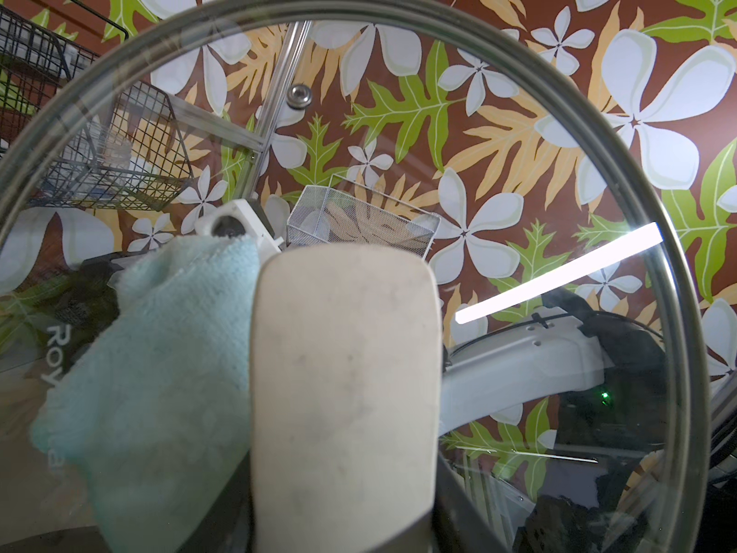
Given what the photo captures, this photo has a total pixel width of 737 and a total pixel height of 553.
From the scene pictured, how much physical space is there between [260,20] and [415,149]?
0.547 m

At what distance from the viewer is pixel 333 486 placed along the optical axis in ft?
0.202

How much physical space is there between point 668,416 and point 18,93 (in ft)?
1.866

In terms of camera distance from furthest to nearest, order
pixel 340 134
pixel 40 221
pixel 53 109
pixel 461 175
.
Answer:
pixel 340 134
pixel 461 175
pixel 40 221
pixel 53 109

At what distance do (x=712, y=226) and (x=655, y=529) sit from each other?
0.642 metres

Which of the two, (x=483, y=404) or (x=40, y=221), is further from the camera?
(x=40, y=221)

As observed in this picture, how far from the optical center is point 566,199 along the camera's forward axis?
0.598 m

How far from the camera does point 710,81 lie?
0.526 metres

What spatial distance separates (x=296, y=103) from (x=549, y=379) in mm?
692

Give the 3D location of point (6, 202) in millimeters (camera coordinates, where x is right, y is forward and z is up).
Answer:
(-151, 117, 29)

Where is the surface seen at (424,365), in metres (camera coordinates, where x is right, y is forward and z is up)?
(0.011, 0.066, -0.017)

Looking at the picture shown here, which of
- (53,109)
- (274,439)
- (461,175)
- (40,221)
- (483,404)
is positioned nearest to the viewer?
(274,439)

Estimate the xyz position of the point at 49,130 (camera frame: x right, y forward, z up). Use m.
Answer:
(-0.136, 0.120, 0.058)

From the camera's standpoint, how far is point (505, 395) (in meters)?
0.287

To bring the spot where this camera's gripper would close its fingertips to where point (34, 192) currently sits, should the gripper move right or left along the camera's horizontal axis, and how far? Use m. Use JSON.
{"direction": "left", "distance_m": 0.139}

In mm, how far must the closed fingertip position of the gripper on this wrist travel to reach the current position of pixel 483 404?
224

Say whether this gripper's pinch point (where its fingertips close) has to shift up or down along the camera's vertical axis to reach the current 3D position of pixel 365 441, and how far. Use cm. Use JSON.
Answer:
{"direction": "up", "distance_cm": 1.8}

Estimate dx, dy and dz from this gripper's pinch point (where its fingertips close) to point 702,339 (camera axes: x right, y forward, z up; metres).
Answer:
(0.149, 0.047, 0.024)

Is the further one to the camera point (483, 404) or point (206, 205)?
point (206, 205)

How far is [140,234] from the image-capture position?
1.759 ft

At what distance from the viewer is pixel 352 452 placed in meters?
0.062

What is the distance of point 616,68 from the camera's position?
1.801 ft

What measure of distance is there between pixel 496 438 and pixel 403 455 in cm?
76.3

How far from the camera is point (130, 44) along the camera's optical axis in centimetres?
12.6

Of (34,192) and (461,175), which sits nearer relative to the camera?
(34,192)

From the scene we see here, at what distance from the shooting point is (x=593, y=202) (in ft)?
1.928

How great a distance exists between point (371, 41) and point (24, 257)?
0.687 metres
